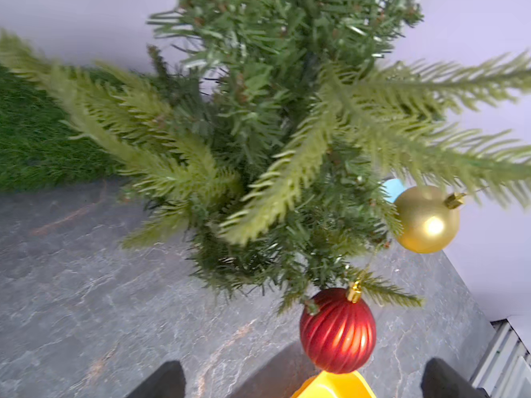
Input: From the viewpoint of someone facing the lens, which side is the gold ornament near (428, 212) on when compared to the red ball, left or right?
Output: Left
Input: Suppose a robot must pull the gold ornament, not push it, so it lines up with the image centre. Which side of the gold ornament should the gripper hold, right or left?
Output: Left
